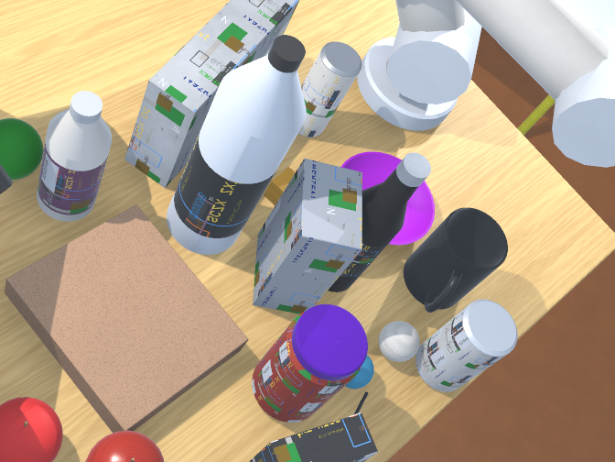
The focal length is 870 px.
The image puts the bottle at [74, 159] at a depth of 852 millimetres.
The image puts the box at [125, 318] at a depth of 883 millimetres.
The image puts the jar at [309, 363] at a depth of 813 millimetres.
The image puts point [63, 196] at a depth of 909 millimetres.
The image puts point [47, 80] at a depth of 1035 millimetres.
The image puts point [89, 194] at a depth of 921 millimetres.
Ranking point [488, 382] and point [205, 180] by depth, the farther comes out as point [488, 382].
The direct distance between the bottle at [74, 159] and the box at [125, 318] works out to 170 millimetres.
